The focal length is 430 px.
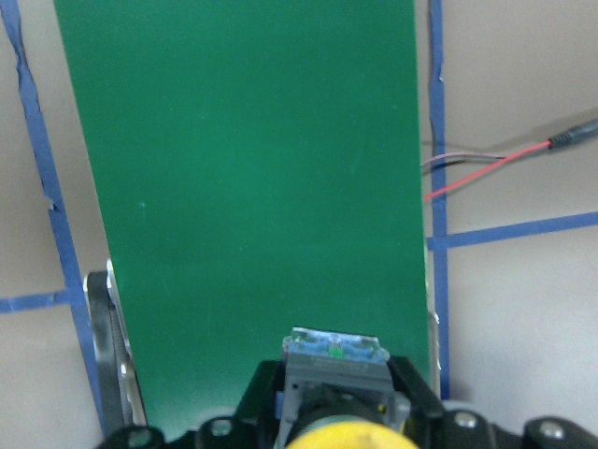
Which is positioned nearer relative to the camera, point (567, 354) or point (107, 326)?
point (107, 326)

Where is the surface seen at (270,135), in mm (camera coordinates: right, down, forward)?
(-14, -40, 195)

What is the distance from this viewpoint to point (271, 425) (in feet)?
0.396

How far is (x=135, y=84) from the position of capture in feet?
0.599

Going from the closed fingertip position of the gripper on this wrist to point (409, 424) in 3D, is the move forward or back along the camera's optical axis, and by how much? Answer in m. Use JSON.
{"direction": "back", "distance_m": 0.043}

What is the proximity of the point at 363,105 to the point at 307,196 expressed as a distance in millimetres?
49

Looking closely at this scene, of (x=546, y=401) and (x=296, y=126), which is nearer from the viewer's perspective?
(x=296, y=126)

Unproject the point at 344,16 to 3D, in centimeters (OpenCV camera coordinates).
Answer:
(1.9, -9.0, 18.8)

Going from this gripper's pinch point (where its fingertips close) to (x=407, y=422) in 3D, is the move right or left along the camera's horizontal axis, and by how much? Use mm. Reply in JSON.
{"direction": "right", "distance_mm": 18}

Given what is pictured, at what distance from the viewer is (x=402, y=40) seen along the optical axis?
0.631 ft

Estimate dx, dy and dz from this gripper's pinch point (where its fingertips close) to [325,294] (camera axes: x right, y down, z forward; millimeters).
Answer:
(1, -23, 56)

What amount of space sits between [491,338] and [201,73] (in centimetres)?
26.7

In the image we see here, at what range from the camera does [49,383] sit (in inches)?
11.32

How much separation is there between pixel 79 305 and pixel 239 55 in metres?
0.191

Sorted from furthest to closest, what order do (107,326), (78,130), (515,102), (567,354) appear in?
(567,354)
(515,102)
(78,130)
(107,326)

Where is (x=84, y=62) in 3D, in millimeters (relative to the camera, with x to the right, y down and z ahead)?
(-89, -66, 177)

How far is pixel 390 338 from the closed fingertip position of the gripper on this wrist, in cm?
7.4

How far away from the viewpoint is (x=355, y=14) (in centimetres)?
18.8

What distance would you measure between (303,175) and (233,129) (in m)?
0.038

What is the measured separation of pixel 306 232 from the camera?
20.8 centimetres

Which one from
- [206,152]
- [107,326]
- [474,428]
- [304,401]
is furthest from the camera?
[107,326]

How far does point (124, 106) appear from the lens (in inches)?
7.23

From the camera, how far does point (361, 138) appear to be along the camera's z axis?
0.200m

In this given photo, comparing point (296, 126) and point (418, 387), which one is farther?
point (296, 126)

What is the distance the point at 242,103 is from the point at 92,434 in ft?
0.837

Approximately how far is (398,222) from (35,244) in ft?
0.713

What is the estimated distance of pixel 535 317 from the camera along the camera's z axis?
316 mm
